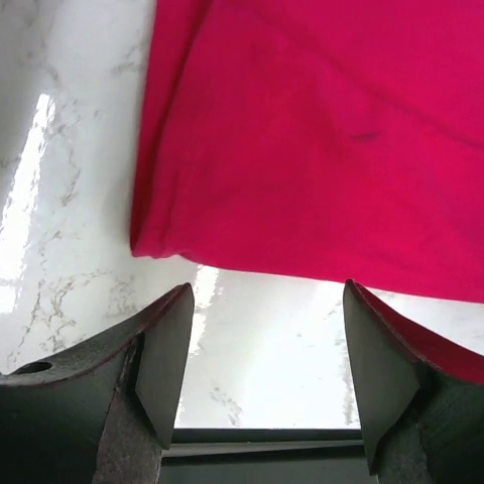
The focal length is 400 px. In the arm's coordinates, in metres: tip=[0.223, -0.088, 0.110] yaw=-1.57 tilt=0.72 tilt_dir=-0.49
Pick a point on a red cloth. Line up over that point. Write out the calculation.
Red cloth: at (393, 145)
Spot straight below the gripper: (209, 238)
Error right in the picture ≈ 0.126 m
Error up in the picture ≈ 0.051 m
Picture right, in the arm's axes = (cos(yaw), sin(yaw)) = (cos(-1.57), sin(-1.57)) = (0.001, -1.000)
Picture up, in the arm's axes = (-sin(yaw), cos(yaw)) = (1.000, 0.001)
Move = error right × picture right + error up × picture up = 0.126 × (0.001, -1.000) + 0.051 × (1.000, 0.001) = (0.051, -0.126) m
Target = tip + move = (0.223, -0.088) + (0.051, -0.126) = (0.274, -0.214) m
Length of the move = √(0.051² + (-0.126)²) = 0.136 m
Lined up already (within 0.02 m)? 0.136 ≥ 0.02, so no
